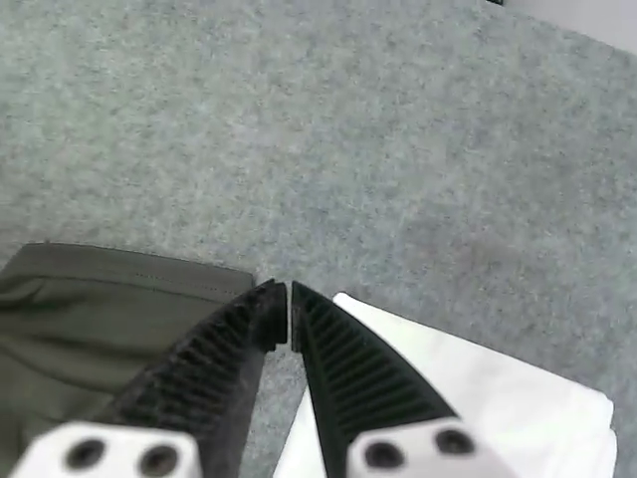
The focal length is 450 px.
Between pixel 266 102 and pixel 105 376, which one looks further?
pixel 266 102

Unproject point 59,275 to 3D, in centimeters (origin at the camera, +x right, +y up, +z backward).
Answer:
(-12.4, -2.0, -22.3)

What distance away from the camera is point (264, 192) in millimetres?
247

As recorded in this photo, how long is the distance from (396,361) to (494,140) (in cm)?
22.1

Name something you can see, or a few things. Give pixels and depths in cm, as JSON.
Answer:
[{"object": "folded white shirt", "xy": [468, 399], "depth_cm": 23.6}]

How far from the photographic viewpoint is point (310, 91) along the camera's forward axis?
0.854 ft

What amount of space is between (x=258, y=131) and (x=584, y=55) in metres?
0.227

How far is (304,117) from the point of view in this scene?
25.7cm

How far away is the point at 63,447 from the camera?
0.073 m

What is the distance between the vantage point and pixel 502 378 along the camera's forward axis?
24.2 cm

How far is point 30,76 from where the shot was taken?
0.233 metres

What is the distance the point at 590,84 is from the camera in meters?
0.300

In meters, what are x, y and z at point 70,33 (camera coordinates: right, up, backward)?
(-0.128, 0.106, -0.240)

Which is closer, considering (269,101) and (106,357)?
(106,357)

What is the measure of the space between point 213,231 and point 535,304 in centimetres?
19.3

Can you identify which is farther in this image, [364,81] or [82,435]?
[364,81]

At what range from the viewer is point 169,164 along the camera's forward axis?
0.240 meters

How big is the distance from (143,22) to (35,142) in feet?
0.283
